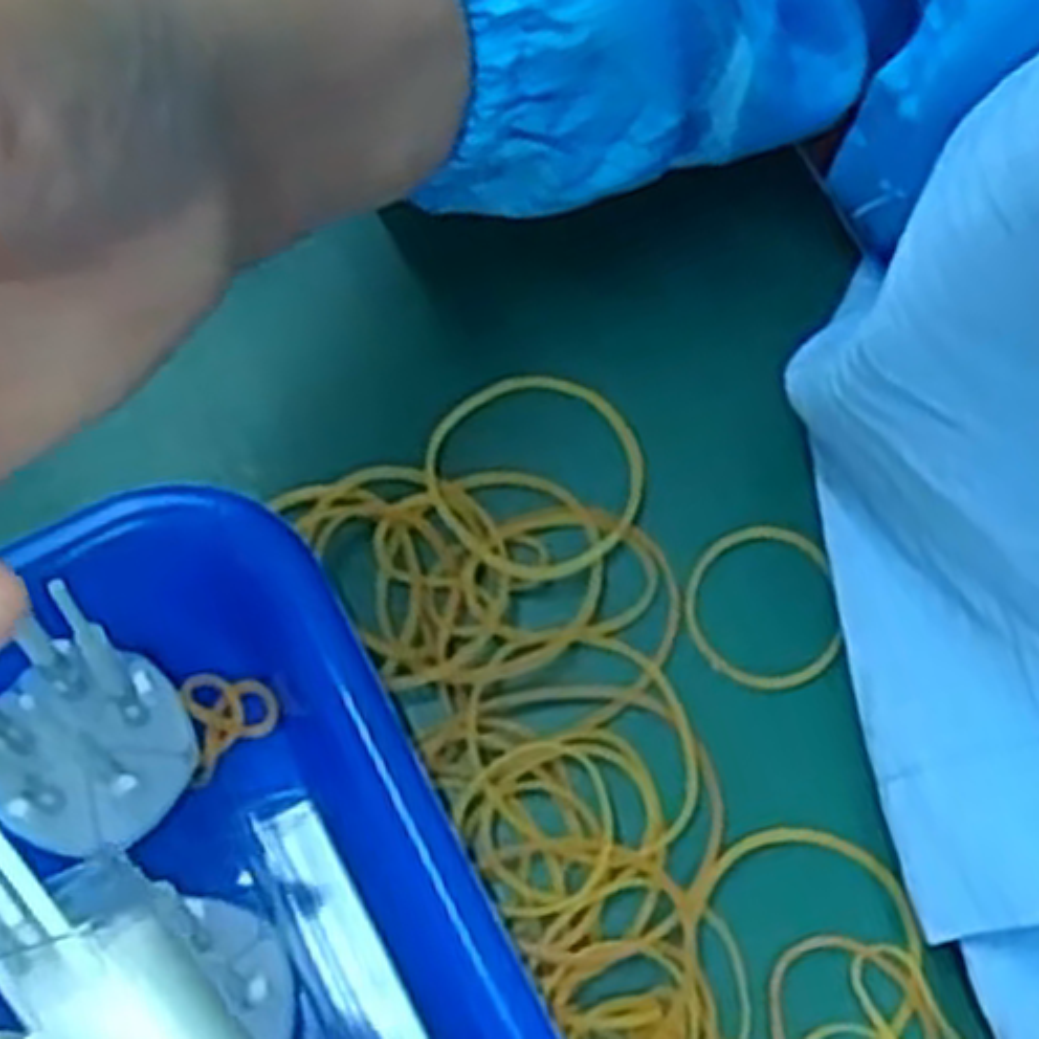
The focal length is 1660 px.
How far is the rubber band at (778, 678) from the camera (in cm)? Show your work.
Edge pixels: (762, 524), (762, 692)
Actual span: about 3.4 cm
Span in pixels = 692 - 524 = 168 px
Distance = focal length * actual span / span in pixels = 1660 * 3.4 / 168 = 33.6 cm
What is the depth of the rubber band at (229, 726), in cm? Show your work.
Edge pixels: (201, 673), (201, 785)
Actual span: about 2.2 cm
Span in pixels = 785 - 673 = 112 px
Distance = focal length * actual span / span in pixels = 1660 * 2.2 / 112 = 32.6 cm
